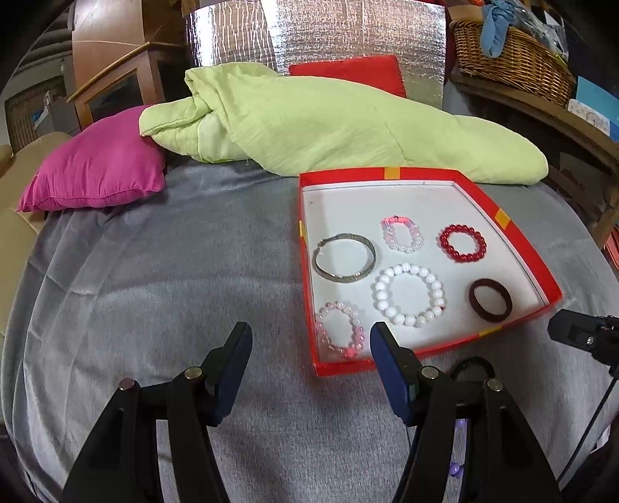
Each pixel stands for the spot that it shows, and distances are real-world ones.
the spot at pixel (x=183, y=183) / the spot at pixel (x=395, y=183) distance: 0.387 m
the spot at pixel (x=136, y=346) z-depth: 0.184 m
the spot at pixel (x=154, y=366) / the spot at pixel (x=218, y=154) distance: 0.343 m
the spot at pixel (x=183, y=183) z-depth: 0.402 m
